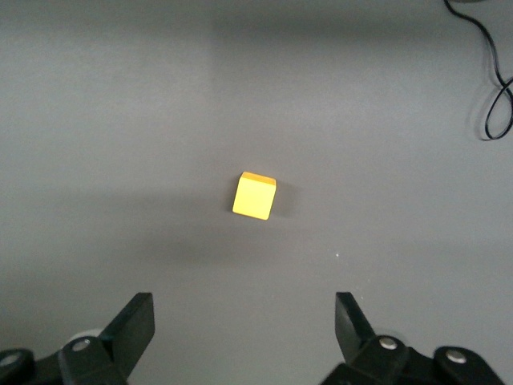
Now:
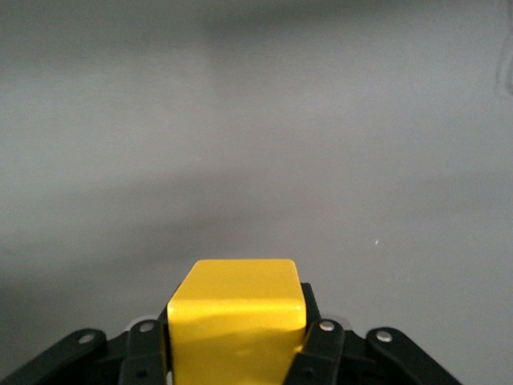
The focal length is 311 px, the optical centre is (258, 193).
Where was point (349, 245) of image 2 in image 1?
[311, 252]
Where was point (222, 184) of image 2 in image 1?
[201, 171]
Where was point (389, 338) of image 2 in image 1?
on the gripper
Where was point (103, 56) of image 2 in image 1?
[116, 32]
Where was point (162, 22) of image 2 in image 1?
[175, 13]
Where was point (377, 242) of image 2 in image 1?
[337, 255]
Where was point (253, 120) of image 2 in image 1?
[241, 116]
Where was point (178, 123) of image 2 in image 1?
[171, 105]
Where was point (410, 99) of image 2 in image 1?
[387, 125]
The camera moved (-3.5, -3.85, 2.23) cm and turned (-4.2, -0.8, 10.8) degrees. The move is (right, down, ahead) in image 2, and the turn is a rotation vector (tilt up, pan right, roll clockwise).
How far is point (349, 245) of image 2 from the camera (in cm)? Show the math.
Match in image 1: (311, 252)
Lens distortion: small
Corrected for the turn = (311, 252) rotated by (4.2, 0.8, -10.8) degrees = (323, 218)
Shift in y = 218 − 245 = -27 px
Pixels from centre = 218 − 193 = 25 px
Depth = (focal length × move down − pixels from centre × move ahead) ÷ shift = (311 × (-3.85) − 25 × 2.23) ÷ (-27) = (-1197.35 − 55.75) ÷ (-27) = -1253.1 ÷ (-27) = 46.4 cm
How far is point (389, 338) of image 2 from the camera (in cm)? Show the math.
Match in image 1: it moves with the camera, so can't triangulate
Estimated depth ≈ 10.4 cm
